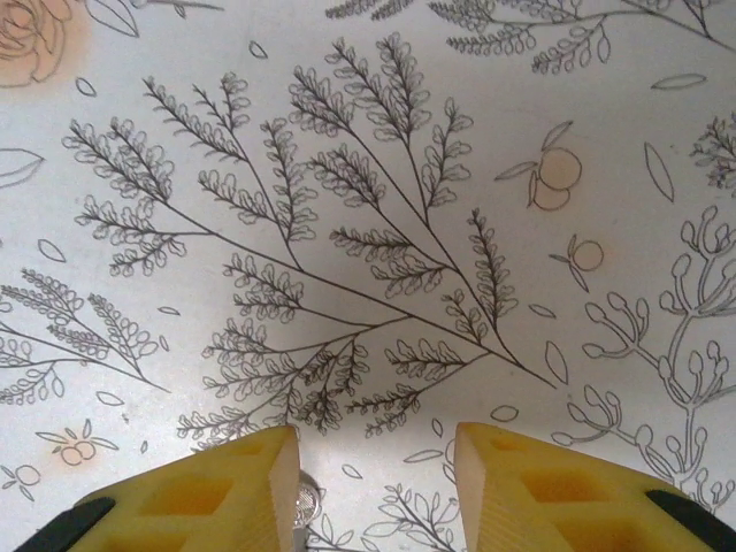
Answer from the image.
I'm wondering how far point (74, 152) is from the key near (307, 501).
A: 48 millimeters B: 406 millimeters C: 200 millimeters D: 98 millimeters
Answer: D
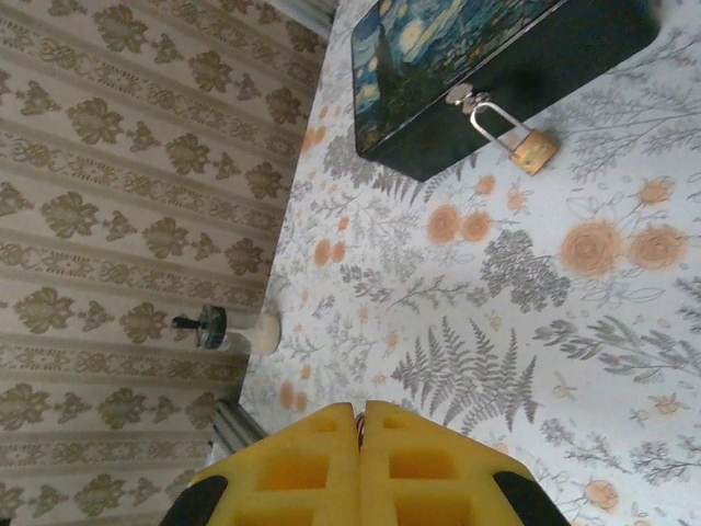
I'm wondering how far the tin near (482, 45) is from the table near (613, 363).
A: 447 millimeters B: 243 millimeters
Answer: B
